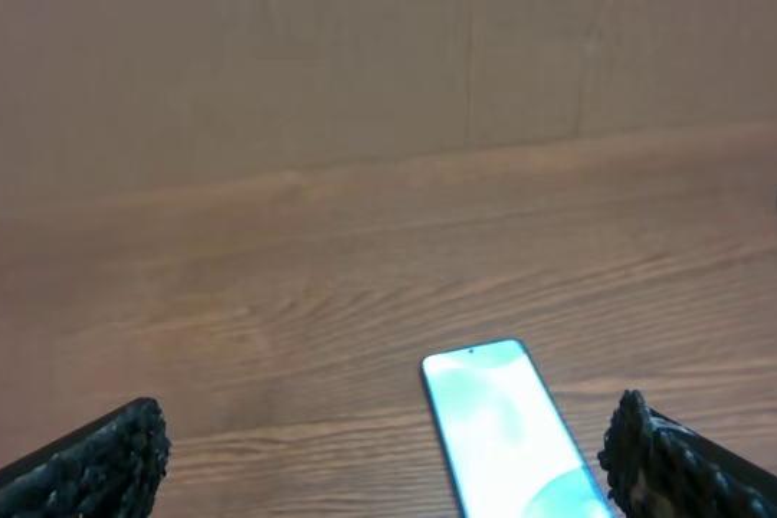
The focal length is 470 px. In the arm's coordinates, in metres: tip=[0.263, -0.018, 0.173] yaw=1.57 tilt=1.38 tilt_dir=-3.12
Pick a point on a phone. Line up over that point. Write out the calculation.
Phone: at (520, 469)
Spot straight below the gripper: below the picture
Error right in the picture ≈ 0.059 m
Error up in the picture ≈ 0.083 m
Picture right, in the arm's axes = (cos(yaw), sin(yaw)) = (cos(1.57), sin(1.57)) = (0.001, 1.000)
Picture up, in the arm's axes = (-sin(yaw), cos(yaw)) = (-1.000, 0.001)
Move = error right × picture right + error up × picture up = 0.059 × (0.001, 1.000) + 0.083 × (-1.000, 0.001) = (-0.083, 0.059) m
Target = tip + move = (0.263, -0.018) + (-0.083, 0.059) = (0.180, 0.041) m
Distance to move = √((-0.083)² + 0.059²) = 0.102 m
Already lined up (within 0.02 m)? 0.102 ≥ 0.02, so no
